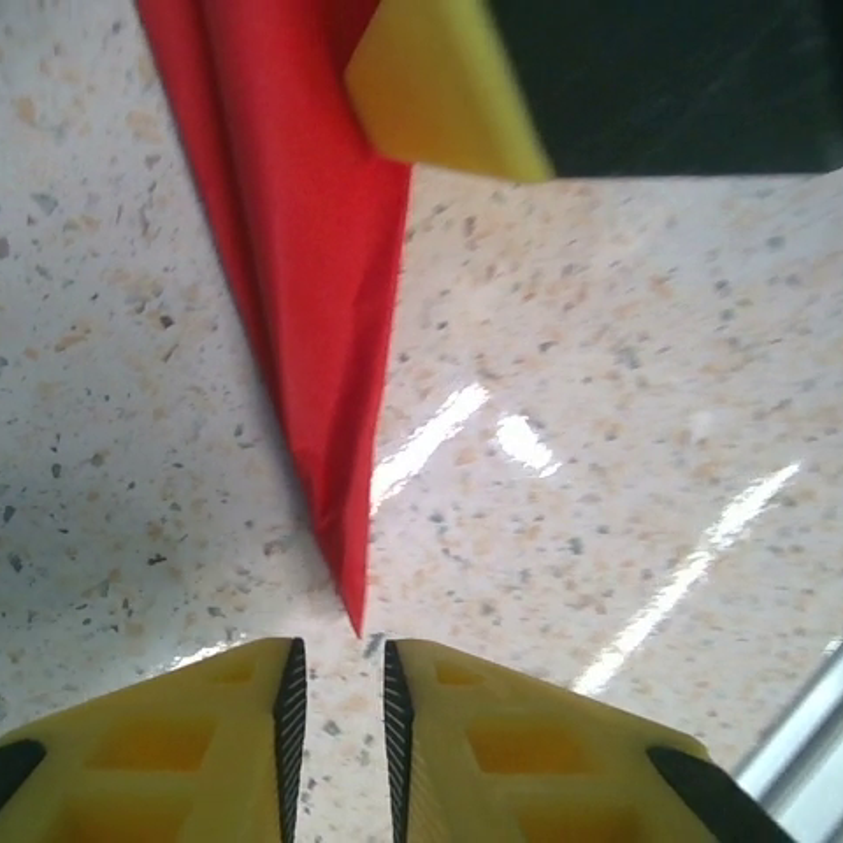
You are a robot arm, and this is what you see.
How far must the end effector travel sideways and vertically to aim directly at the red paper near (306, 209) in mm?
7 left, then 52 up

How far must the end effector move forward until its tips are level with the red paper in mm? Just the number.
52

